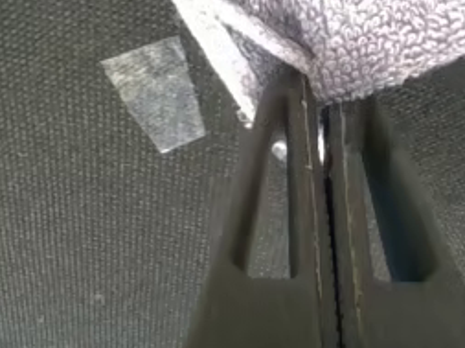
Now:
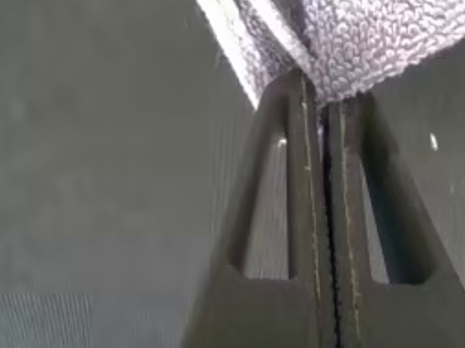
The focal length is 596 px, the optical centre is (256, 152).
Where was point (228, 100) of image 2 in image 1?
hidden
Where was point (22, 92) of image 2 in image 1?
[104, 286]
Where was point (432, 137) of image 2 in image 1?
out of view
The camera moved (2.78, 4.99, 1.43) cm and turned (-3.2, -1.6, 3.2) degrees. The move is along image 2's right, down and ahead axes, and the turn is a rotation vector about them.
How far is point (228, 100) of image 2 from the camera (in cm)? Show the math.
Same point in image 1: hidden, so can't triangulate
Estimated depth ≈ 16.6 cm
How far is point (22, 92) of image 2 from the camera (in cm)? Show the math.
Same point in image 1: (104, 286)
Lens distortion: small
Corrected for the turn = (104, 286) rotated by (3.2, 1.6, -3.2) degrees = (130, 258)
Shift in y = 258 - 92 = 166 px
Pixels from centre = 258 - 152 = 106 px
Depth = (focal length * move down - pixels from centre * move ahead) / shift = (596 * 4.99 - 106 * 1.43) / 166 = (2974.04 - 151.58) / 166 = 2822.46 / 166 = 17.0 cm
